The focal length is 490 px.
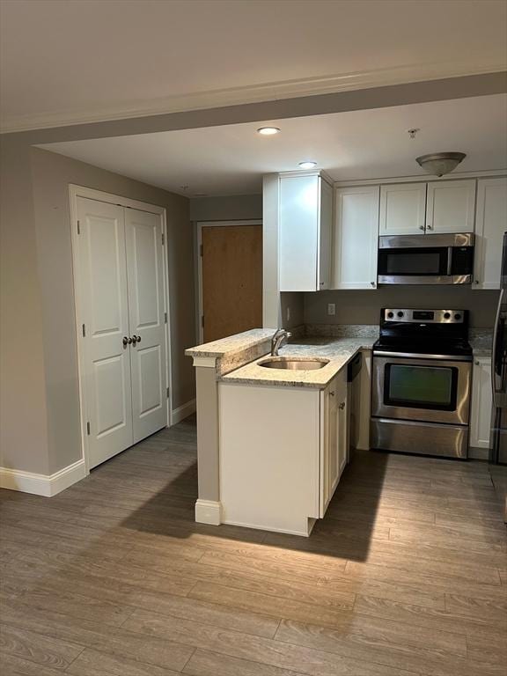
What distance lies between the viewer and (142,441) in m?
4.38

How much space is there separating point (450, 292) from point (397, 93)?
7.72 feet

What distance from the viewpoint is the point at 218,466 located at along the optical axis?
289 cm

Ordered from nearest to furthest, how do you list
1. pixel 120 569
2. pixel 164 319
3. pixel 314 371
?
pixel 120 569 < pixel 314 371 < pixel 164 319

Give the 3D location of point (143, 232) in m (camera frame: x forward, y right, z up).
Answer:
(4.24, -0.96, 0.91)

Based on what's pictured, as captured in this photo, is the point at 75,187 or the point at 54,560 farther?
the point at 75,187

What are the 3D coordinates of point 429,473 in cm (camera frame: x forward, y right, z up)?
(363, 131, -101)

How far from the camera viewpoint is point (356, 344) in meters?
4.09

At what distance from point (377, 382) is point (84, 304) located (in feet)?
7.75

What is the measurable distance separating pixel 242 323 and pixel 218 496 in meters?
2.41

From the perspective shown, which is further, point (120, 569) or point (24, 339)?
point (24, 339)

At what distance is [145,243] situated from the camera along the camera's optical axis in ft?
14.1

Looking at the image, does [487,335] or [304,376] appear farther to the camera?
[487,335]

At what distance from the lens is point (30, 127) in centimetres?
299

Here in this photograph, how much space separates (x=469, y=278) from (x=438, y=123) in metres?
1.63

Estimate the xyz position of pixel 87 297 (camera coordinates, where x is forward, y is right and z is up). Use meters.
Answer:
(3.56, -1.21, 0.29)

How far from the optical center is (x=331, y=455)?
9.57 ft

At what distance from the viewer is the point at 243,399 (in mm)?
2797

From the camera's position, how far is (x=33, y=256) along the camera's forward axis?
3.11 metres

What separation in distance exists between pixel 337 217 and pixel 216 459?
239cm

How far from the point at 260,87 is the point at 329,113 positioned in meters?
0.38

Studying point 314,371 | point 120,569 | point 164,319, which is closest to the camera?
point 120,569

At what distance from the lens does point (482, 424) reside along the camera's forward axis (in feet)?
12.5
